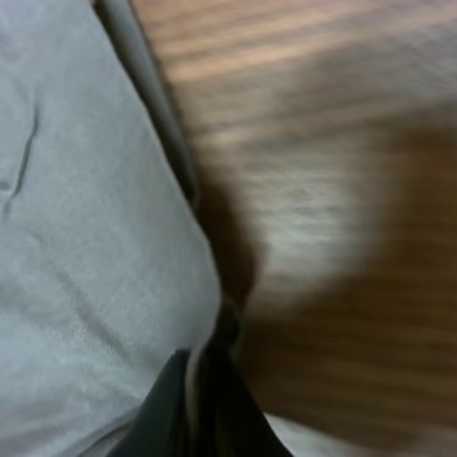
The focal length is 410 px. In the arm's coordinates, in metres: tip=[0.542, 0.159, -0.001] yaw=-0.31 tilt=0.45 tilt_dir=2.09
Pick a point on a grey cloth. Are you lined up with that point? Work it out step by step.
Grey cloth: at (6, 278)
Going straight down, the gripper lands at: (207, 365)
Offset right in the image ≈ -0.065 m
Offset up in the image ≈ 0.016 m
Image right, in the arm's axes = (cos(yaw), sin(yaw)) = (cos(-0.31), sin(-0.31)) = (0.952, -0.305)
Image up, in the arm's axes = (-sin(yaw), cos(yaw)) = (0.305, 0.952)
Move = offset right * image right + offset up * image up = -0.065 * (0.952, -0.305) + 0.016 * (0.305, 0.952) = (-0.057, 0.035) m
New position = tip + move = (0.542, 0.159) + (-0.057, 0.035) = (0.485, 0.194) m
Distance to move = sqrt((-0.057)^2 + 0.035^2) = 0.067 m
Lined up (within 0.02 m)? 0.067 >= 0.02, so no
